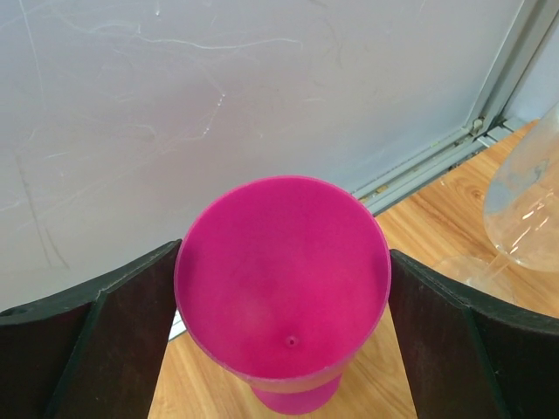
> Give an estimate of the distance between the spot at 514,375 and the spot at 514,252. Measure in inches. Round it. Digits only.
6
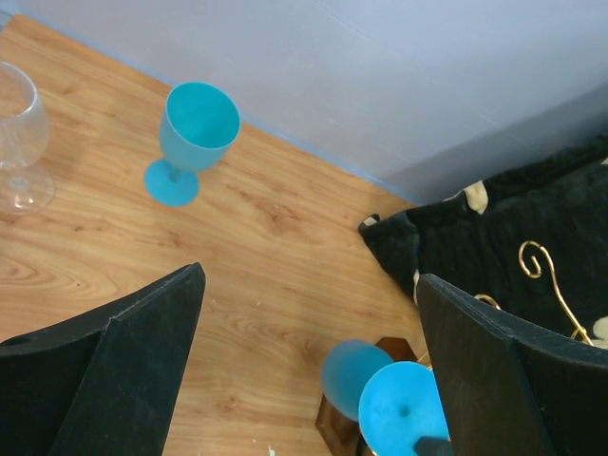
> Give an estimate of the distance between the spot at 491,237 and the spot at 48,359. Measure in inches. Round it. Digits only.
23
